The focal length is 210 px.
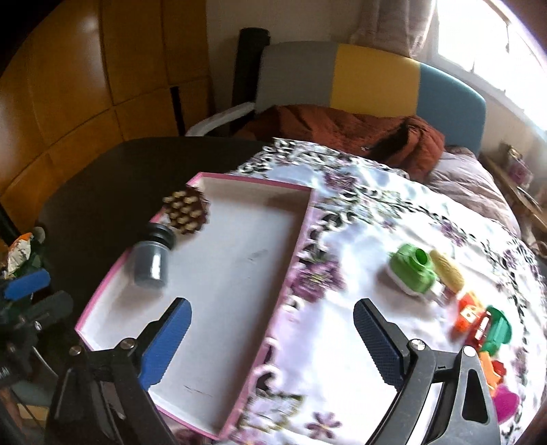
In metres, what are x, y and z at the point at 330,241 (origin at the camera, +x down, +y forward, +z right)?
(0.003, 0.254, 0.073)

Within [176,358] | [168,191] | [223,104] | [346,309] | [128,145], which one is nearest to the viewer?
[176,358]

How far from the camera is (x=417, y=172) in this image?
1.623 feet

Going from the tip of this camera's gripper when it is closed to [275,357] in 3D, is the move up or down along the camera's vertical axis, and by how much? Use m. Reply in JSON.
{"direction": "down", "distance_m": 0.066}

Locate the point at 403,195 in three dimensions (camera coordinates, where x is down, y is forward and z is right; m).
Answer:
(-0.084, 0.335, 0.247)

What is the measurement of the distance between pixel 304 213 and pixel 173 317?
0.754 ft

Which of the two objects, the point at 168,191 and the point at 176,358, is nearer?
the point at 176,358

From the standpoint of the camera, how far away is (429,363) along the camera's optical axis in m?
0.05

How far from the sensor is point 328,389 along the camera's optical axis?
14.2 centimetres

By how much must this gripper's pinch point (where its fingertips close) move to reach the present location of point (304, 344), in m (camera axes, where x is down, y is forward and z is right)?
(0.058, 0.043, 0.028)

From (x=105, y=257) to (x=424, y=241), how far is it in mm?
485

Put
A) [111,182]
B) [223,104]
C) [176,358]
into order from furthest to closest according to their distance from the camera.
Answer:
[223,104] > [111,182] > [176,358]

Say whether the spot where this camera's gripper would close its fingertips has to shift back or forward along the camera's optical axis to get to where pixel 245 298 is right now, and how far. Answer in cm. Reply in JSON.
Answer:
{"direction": "forward", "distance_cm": 7.6}

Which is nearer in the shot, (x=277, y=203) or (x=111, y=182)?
(x=277, y=203)

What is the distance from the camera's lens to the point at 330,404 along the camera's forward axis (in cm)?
13.2

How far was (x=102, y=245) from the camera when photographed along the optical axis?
0.26m

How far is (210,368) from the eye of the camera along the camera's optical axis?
15.6cm

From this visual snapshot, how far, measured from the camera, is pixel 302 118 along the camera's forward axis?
2.168 feet

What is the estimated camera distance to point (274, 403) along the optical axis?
135 mm

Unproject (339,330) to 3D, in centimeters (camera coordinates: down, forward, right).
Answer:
(8.7, 18.0, 6.4)

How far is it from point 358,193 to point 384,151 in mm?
350

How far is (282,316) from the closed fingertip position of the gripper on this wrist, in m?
0.07

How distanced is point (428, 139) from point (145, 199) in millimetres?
790

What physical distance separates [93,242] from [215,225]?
232mm

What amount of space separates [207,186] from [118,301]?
22.3cm

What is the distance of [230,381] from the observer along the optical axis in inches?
5.87

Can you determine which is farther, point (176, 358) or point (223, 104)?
point (223, 104)
